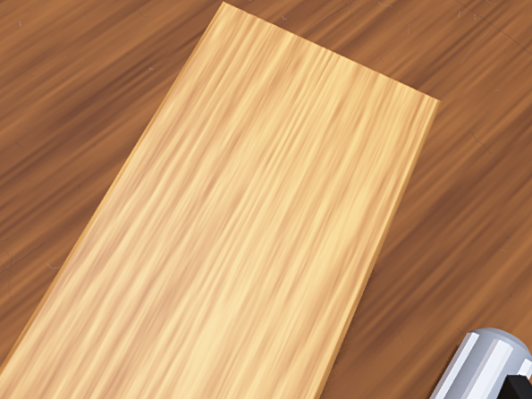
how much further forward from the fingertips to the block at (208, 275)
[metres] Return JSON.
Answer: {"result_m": 0.010}
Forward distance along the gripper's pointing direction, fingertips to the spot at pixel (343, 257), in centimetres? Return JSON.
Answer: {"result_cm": 1.4}
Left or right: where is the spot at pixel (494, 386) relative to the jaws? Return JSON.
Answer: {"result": "right"}
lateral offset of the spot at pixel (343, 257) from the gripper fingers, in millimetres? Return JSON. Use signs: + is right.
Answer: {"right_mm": 26}
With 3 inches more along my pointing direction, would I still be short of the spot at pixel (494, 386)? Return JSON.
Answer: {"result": false}
